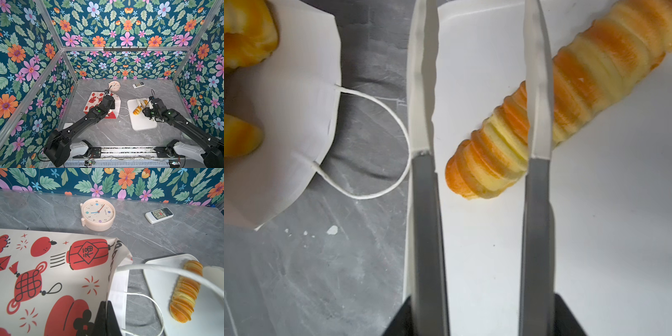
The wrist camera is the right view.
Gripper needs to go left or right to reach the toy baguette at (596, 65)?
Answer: My answer: right.
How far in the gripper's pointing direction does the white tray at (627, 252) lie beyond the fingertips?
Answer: Close to 8.2 cm.
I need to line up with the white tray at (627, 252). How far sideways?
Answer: About 10.3 cm to the right, I think.
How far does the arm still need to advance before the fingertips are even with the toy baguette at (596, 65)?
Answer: Something like 13.3 cm.
